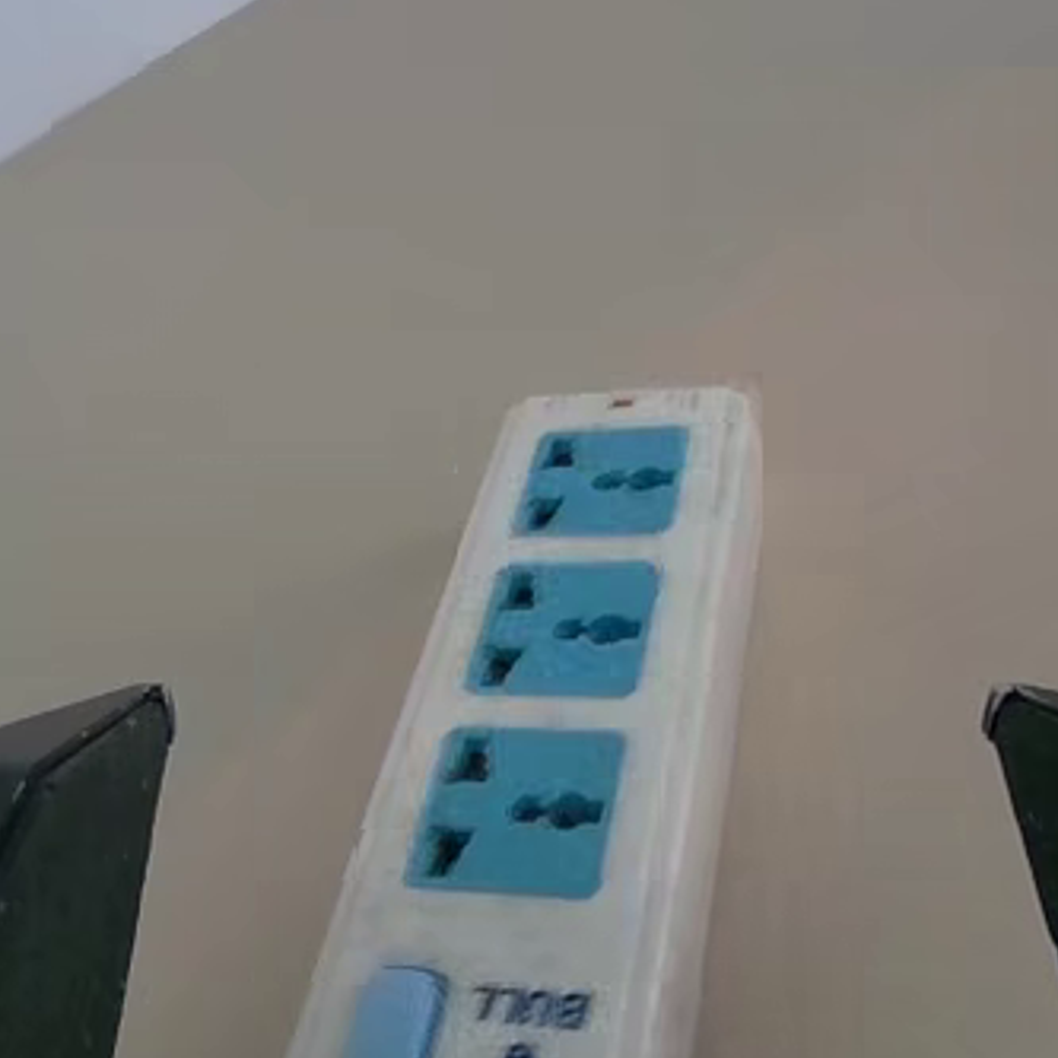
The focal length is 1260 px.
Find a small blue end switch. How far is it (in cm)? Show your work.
Position in the image: (398, 1015)
Edge pixels: (355, 1020), (432, 1039)
Size in the image = √((432 - 355)² + (1039 - 1020)²) = 79 px
Real size ≈ 1.2 cm
Depth = focal length × real size / size in the image = 1260 × 1.2 / 79 = 19.1 cm
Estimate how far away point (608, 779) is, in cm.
20.2
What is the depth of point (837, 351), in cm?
31.1
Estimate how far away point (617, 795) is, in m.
0.199
